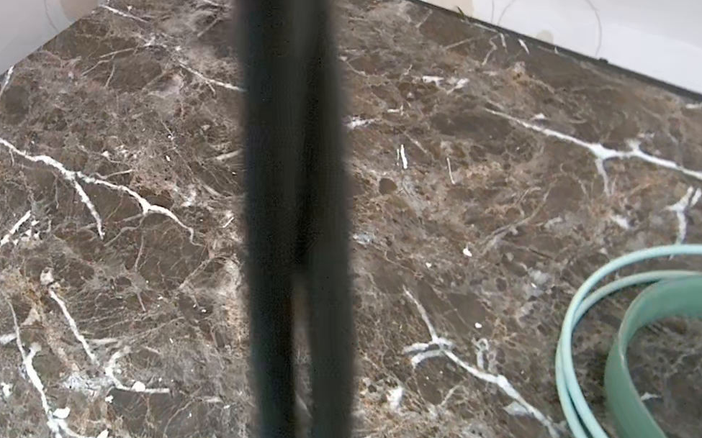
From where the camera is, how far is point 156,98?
0.50 metres

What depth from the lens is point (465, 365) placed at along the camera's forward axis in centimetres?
34.3

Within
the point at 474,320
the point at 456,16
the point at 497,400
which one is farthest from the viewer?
the point at 456,16

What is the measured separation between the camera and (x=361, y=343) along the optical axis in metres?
0.35

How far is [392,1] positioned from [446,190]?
264 millimetres

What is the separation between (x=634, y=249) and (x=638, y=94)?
159 millimetres

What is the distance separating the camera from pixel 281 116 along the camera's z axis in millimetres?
80

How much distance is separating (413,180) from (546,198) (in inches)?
4.08

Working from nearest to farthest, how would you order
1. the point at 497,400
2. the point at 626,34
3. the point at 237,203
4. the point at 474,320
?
the point at 497,400
the point at 474,320
the point at 237,203
the point at 626,34

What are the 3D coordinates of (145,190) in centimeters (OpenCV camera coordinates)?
(-19.6, -2.6, 43.4)

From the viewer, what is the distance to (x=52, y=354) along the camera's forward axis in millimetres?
344

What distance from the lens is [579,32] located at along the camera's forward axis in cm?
53.7

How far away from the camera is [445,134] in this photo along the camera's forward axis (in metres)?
0.46

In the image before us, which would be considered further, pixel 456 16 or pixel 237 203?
pixel 456 16

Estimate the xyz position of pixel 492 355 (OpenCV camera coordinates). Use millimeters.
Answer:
(93, 87, 347)

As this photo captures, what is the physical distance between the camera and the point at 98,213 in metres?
0.42

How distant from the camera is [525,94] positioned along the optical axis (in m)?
0.49

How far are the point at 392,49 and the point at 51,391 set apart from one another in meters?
0.44

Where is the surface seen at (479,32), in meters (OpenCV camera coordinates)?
(0.128, -0.182, 0.539)

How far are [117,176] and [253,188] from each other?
0.42m

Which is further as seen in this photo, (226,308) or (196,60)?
(196,60)

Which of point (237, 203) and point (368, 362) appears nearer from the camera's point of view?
point (368, 362)

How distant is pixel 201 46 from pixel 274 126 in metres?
0.53
